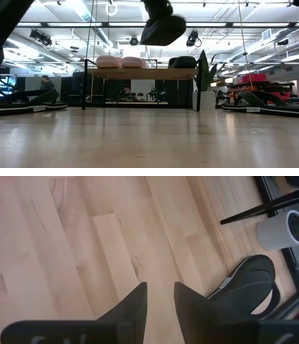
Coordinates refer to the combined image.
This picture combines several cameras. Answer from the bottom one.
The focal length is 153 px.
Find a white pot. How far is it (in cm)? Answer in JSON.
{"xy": [280, 231], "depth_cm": 38.6}
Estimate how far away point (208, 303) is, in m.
0.073
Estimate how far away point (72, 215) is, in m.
0.259
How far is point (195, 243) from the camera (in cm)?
35.0
